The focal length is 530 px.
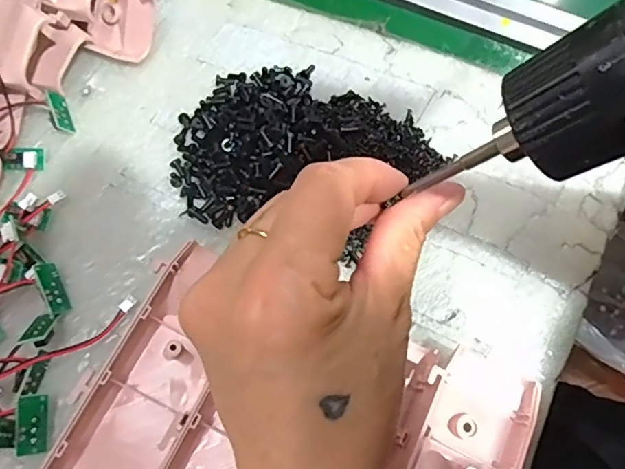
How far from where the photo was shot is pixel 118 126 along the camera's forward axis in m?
0.352

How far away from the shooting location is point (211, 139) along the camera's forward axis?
0.334 m

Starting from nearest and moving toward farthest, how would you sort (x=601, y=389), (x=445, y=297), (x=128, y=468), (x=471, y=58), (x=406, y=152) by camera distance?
(x=128, y=468), (x=445, y=297), (x=406, y=152), (x=471, y=58), (x=601, y=389)

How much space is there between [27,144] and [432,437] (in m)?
0.306

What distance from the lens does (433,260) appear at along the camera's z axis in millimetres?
307

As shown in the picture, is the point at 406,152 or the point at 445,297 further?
the point at 406,152

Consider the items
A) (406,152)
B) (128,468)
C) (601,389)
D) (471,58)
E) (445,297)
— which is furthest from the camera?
(601,389)

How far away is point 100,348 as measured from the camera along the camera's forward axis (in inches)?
11.89

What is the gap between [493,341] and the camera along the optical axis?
0.291 metres

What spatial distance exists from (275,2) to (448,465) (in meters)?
0.327

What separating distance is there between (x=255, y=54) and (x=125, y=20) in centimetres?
9.3

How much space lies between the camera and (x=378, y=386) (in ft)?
0.497

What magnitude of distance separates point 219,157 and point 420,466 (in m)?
0.207

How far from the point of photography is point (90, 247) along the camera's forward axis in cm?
32.1

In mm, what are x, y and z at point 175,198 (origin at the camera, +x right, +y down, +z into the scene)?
(-85, -22, 331)

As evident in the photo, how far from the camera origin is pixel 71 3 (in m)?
0.342

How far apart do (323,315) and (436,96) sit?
0.844ft

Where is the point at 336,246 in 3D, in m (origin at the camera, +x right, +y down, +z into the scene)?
(0.007, 0.003, 0.142)

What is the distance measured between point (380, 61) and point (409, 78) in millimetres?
24

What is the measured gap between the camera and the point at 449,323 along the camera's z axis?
0.968ft

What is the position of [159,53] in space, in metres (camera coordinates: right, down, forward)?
(-0.107, -0.127, 0.371)

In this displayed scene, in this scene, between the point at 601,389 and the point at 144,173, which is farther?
the point at 601,389

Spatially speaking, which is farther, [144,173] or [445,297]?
[144,173]
